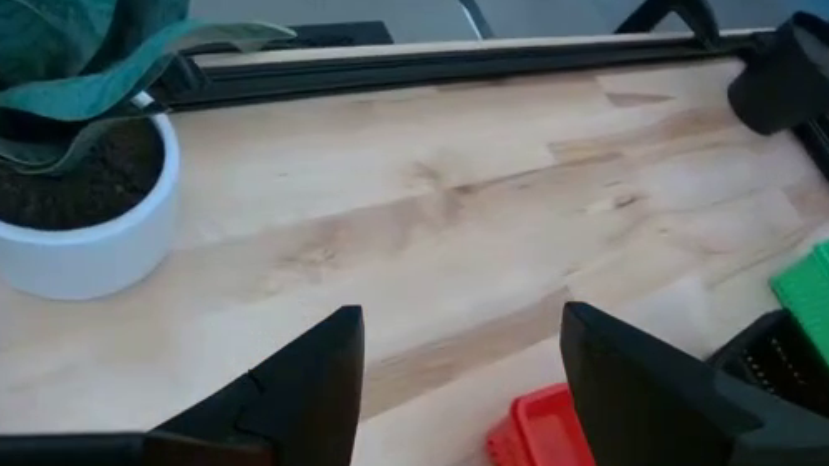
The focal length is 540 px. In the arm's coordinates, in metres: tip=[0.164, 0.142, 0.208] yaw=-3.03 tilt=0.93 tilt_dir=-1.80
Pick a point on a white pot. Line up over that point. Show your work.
White pot: at (80, 263)
Going straight down, the gripper lands at: (262, 455)
Offset right in the image ≈ -0.101 m
Offset up in the image ≈ 0.072 m
Image right, in the arm's axes = (cos(yaw), sin(yaw)) = (cos(-3.03), sin(-3.03)) = (-0.994, -0.111)
Image up, in the arm's axes = (-sin(yaw), cos(yaw)) = (0.111, -0.994)
Move = offset right × image right + offset up × image up = -0.101 × (-0.994, -0.111) + 0.072 × (0.111, -0.994) = (0.108, -0.060) m
Goal = tip + move = (0.164, 0.142) + (0.108, -0.060) = (0.272, 0.082) m
Distance to move = √(0.108² + (-0.060)²) = 0.124 m
Lined up to begin with (within 0.02 m)? 0.124 ≥ 0.02, so no
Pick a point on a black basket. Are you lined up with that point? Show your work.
Black basket: at (768, 356)
Going straight down, the gripper lands at: (262, 455)
Offset right in the image ≈ 0.380 m
Offset up in the image ≈ 0.087 m
Image right, in the arm's axes = (cos(yaw), sin(yaw)) = (cos(-3.03), sin(-3.03)) = (-0.994, -0.111)
Image up, in the arm's axes = (-sin(yaw), cos(yaw)) = (0.111, -0.994)
Move = offset right × image right + offset up × image up = 0.380 × (-0.994, -0.111) + 0.087 × (0.111, -0.994) = (-0.368, -0.129) m
Goal = tip + move = (0.164, 0.142) + (-0.368, -0.129) = (-0.204, 0.013) m
Distance to move = √((-0.368)² + (-0.129)²) = 0.390 m
Lined up (within 0.02 m)? 0.390 ≥ 0.02, so no
